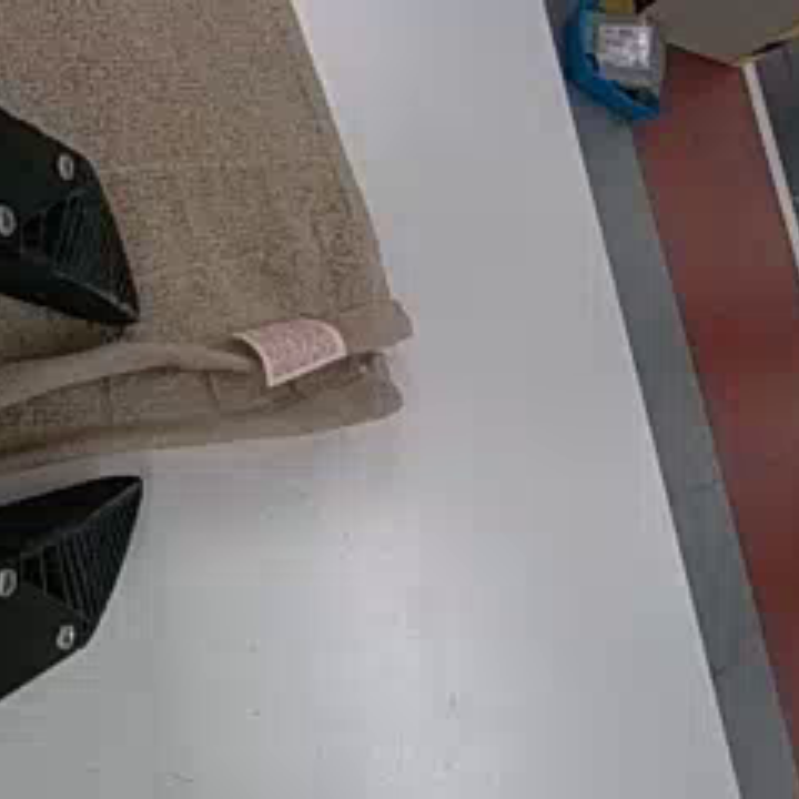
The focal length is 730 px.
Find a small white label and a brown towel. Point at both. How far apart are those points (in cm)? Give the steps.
Small white label: pixel (297, 344), depth ≈ 23.3 cm
Brown towel: pixel (264, 251), depth ≈ 24.3 cm
Offset across the image ≈ 3.5 cm
Depth offset = 24.3 − 23.3 = 1.0 cm
Straight-line distance = √(offset across the image² + depth offset²) = √(3.5² + 1.0²) = 3.6 cm
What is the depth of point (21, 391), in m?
0.183
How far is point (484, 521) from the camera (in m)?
0.286
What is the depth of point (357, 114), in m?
0.289
